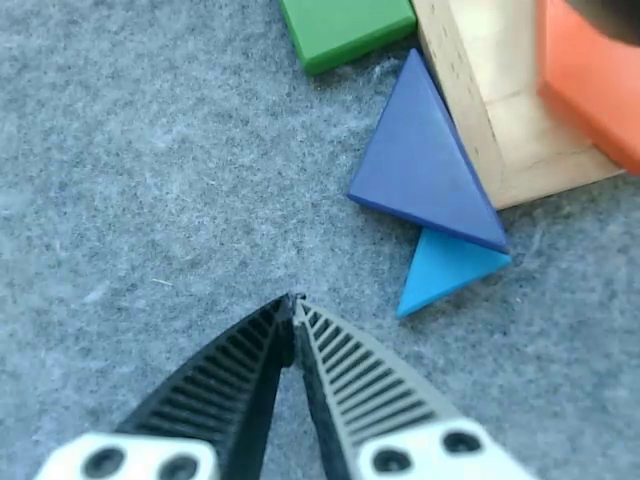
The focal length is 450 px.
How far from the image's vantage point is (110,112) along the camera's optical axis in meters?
0.153

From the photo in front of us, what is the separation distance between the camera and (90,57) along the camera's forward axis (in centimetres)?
15.6

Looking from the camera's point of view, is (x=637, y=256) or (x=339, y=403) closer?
(x=339, y=403)

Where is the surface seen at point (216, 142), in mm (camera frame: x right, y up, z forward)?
(-33, 32, 146)

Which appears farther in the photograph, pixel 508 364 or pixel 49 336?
pixel 49 336

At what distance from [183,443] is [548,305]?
0.101 metres

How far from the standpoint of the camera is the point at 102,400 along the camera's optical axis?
0.470 ft

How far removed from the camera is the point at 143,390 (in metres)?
0.142

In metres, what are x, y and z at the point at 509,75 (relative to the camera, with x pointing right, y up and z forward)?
(0.055, 0.047, 0.131)

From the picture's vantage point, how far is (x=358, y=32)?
132mm

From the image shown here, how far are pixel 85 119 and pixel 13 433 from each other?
106 mm

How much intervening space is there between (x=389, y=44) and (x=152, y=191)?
88mm

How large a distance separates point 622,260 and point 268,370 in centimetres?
10.0

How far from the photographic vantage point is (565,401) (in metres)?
0.123

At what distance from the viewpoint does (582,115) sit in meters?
0.117

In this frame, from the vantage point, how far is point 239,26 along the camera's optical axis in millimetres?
149

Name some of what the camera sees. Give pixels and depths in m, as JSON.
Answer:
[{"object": "dark blue triangle", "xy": [425, 171], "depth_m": 0.120}, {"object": "light blue triangle", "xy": [446, 269], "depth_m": 0.122}]
